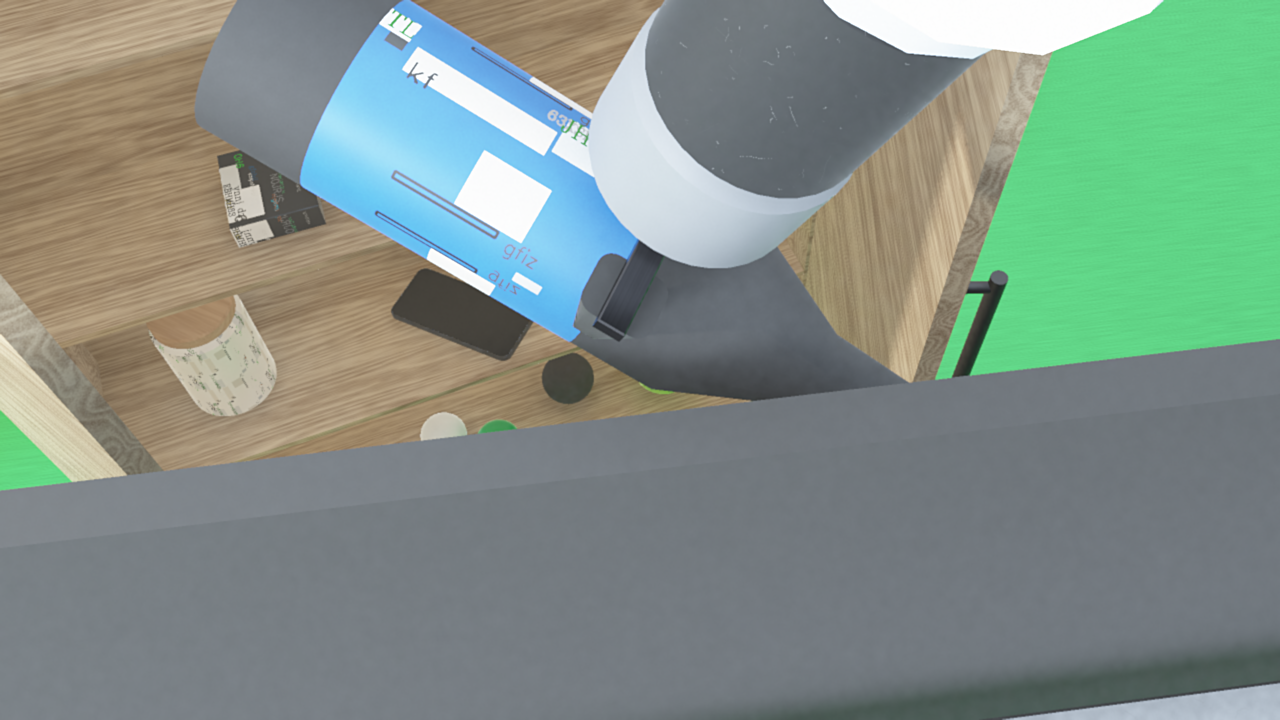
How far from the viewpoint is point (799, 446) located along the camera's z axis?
1.160ft

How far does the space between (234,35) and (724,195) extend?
0.173 metres

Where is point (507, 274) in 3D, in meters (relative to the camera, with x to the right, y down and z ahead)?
(-0.046, -0.030, 0.392)

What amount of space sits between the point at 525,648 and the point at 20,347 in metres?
0.237

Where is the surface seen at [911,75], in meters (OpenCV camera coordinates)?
(0.060, -0.063, 0.250)

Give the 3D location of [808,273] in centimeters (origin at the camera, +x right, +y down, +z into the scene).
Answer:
(18.5, -9.5, 124.7)

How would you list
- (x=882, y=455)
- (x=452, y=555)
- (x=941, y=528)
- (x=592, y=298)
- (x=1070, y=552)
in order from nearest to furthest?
1. (x=592, y=298)
2. (x=882, y=455)
3. (x=452, y=555)
4. (x=941, y=528)
5. (x=1070, y=552)

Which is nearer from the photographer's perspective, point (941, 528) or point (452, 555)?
point (452, 555)

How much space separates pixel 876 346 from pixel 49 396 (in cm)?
56.3

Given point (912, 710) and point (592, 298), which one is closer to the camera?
point (592, 298)

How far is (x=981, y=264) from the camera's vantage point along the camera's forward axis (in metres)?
1.572

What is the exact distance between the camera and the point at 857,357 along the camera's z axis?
427 mm

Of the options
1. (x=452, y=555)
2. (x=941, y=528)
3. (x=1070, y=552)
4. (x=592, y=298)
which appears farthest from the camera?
(x=1070, y=552)

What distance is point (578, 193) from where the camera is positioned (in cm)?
38.1

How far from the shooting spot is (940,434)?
0.355 meters

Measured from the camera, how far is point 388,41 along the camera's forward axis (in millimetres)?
373

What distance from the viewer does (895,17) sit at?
0.230 metres

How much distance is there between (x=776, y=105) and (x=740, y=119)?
0.50 inches

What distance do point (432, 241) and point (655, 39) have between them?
5.07 inches

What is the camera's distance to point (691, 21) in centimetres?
27.5

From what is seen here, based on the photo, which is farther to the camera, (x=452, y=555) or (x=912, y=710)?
(x=912, y=710)

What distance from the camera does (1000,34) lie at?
19.4 centimetres

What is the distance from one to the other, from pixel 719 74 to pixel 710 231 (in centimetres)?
6.0
